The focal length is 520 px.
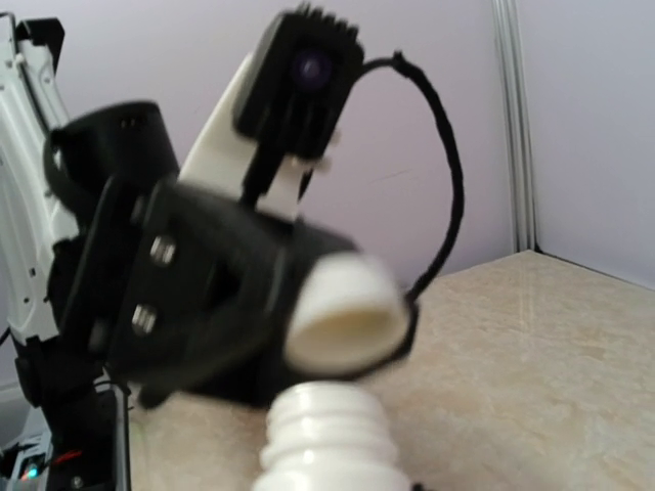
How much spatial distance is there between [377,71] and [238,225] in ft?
2.378

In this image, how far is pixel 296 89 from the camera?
178mm

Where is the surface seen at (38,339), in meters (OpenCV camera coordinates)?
(-0.265, 0.087, 0.447)

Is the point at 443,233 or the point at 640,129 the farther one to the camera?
the point at 443,233

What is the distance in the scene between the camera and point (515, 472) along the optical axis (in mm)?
400

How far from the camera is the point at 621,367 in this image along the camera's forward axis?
1.667ft

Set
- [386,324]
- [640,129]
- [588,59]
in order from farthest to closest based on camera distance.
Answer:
[588,59] → [640,129] → [386,324]

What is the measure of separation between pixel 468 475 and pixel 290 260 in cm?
38.1

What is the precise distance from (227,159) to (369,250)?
67.0cm

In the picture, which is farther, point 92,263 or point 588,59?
point 588,59

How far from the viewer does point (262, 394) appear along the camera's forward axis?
0.518ft

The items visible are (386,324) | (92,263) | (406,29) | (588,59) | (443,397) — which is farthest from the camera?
(406,29)

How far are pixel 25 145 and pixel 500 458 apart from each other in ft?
1.443

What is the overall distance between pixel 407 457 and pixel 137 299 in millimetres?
368

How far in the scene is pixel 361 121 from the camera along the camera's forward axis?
80.2 cm

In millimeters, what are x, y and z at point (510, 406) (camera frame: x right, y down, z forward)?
(186, 159, 488)

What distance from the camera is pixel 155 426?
21.68 inches

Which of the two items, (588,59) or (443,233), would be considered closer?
(588,59)

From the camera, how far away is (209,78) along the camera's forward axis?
0.706 meters

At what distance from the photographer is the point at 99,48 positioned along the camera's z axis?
644mm

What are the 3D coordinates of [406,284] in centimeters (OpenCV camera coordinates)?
(14.6, 6.8, 89.5)

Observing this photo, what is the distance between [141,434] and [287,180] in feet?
1.467

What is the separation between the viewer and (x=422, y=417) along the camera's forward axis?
49.8cm
